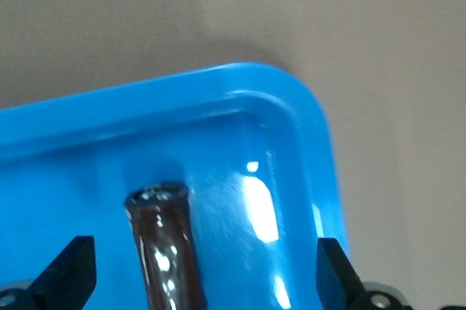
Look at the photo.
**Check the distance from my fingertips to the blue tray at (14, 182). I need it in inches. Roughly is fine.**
4 inches.

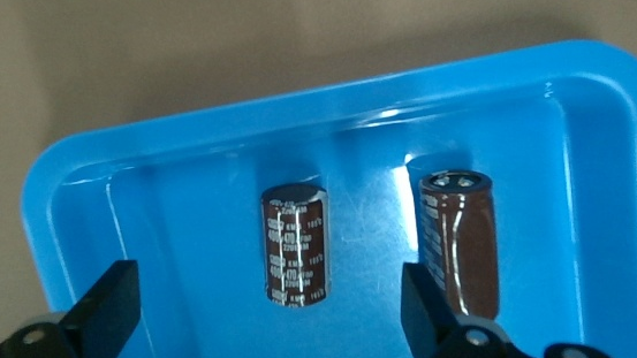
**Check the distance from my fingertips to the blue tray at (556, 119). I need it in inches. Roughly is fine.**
6 inches.

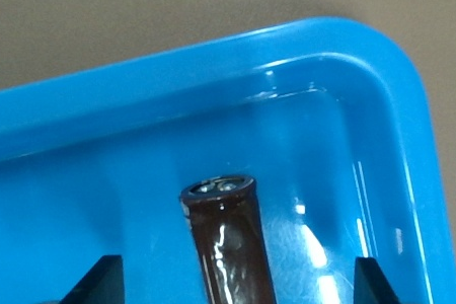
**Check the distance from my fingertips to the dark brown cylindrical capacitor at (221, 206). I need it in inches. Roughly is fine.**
2 inches.

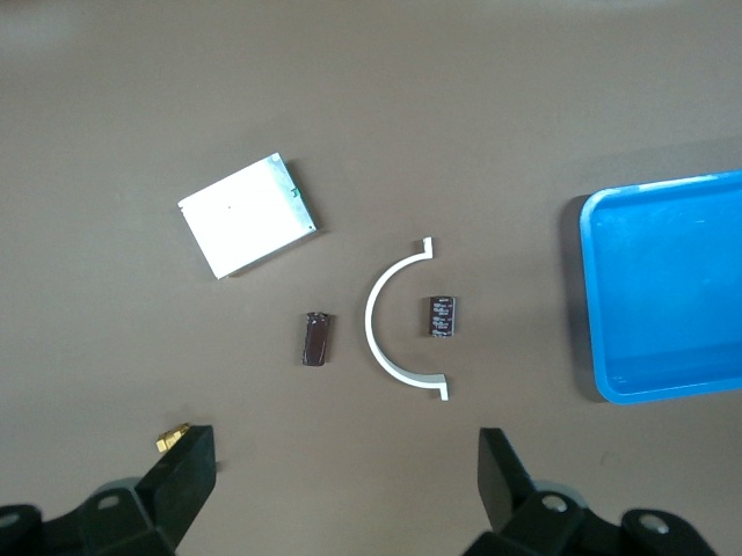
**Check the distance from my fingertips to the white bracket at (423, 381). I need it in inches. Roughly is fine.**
16 inches.

